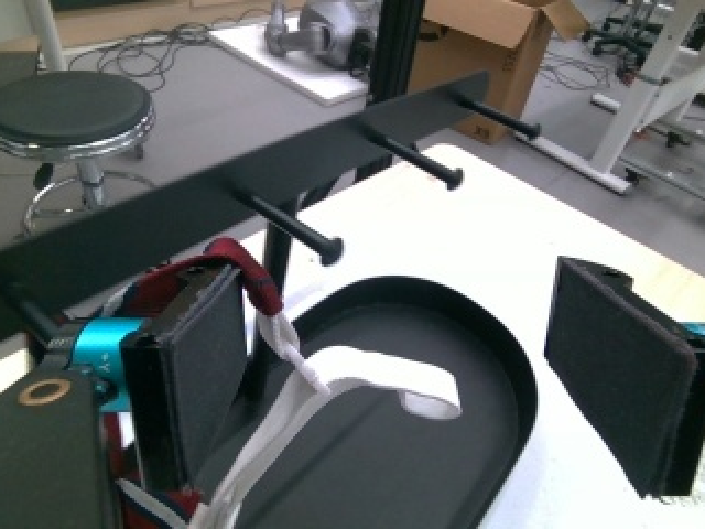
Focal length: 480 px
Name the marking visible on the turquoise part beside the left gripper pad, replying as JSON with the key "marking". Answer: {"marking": "+Y"}
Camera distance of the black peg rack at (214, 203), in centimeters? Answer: Approx. 14.2 cm
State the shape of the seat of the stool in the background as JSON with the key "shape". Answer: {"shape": "round"}
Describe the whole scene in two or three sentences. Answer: A black rack with protruding pegs stands over a dark tray on a white table, with a dark red fabric item and a white strap near the left gripper pad. Two black gripper pads frame the view on the left and right. Behind the table are a round stool, an open cardboard box, tangled cables and a grey mechanical device on a white board.
